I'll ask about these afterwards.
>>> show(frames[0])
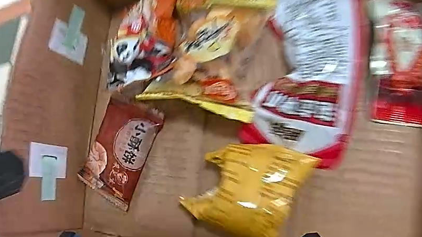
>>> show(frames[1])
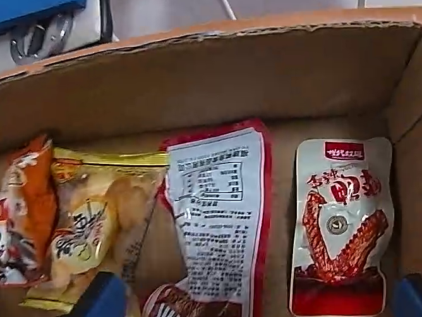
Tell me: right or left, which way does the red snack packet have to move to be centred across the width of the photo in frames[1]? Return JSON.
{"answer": "left"}
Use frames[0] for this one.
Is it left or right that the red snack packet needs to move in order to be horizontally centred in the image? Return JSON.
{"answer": "right"}
